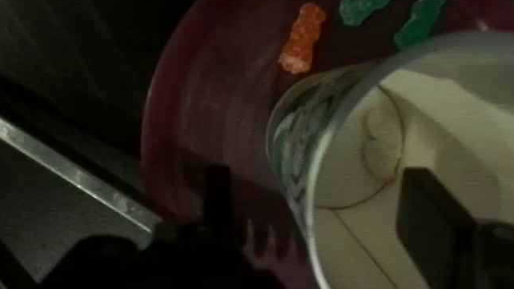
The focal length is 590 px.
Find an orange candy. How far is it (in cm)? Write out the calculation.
Location: (302, 37)
Edge pixels: (291, 73), (313, 3)
Span in pixels = √((313 - 291)² + (73 - 3)²) = 73 px
True span ≈ 3.1 cm
Distance = focal length × true span / span in pixels = 590 × 3.1 / 73 = 25.1 cm
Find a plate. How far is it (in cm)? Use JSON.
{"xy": [212, 85], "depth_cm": 25.5}
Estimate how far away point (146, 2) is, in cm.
24.8
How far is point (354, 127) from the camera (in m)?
0.260
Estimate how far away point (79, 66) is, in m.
0.249
